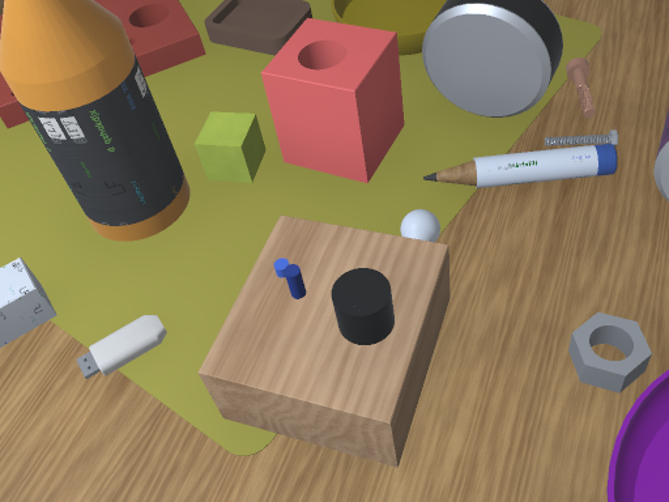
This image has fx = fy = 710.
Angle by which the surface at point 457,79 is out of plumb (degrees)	0 deg
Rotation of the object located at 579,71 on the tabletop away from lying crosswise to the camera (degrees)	87 deg
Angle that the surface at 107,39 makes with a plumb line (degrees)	31 deg
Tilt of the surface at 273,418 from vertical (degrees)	0 deg
